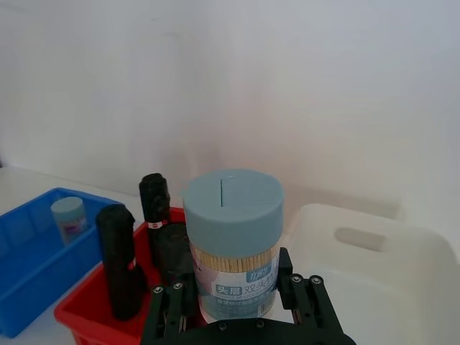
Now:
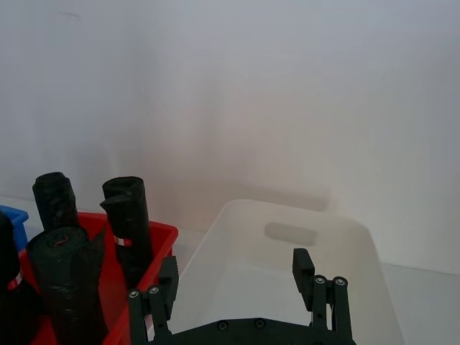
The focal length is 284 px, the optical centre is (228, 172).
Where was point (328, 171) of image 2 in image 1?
[401, 180]
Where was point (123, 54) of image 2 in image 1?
[209, 69]
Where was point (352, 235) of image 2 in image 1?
[426, 245]
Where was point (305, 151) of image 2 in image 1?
[378, 160]
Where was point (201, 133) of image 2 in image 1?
[276, 140]
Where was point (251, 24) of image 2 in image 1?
[332, 40]
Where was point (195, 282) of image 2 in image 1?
hidden
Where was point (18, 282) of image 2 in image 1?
[134, 265]
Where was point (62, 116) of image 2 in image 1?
[151, 122]
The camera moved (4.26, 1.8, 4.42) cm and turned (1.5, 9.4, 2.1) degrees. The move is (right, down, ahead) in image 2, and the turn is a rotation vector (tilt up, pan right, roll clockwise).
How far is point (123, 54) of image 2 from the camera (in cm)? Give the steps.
Same point in image 1: (209, 69)
Lens distortion: small
Corrected for the turn = (209, 69) rotated by (-1.5, -9.4, -2.1) degrees = (158, 76)
Disparity in x = 158 - 123 = 35 px
Pixels from centre = 158 - 228 = -70 px
Depth = (focal length * move right - pixels from centre * move ahead) / disparity = (284 * 4.26 - (-70) * 4.42) / 35 = (1209.84 - (-309.4)) / 35 = 1519.24 / 35 = 43.4 cm
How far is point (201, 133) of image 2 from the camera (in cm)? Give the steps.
Same point in image 1: (276, 140)
Lens distortion: small
Corrected for the turn = (276, 140) rotated by (-1.5, -9.4, -2.1) degrees = (228, 147)
Disparity in x = 228 - 201 = 27 px
Pixels from centre = 228 - 228 = 0 px
Depth = (focal length * move right - pixels from centre * move ahead) / disparity = (284 * 4.26 - 0 * 4.42) / 27 = (1209.84 - 0) / 27 = 1209.84 / 27 = 44.8 cm
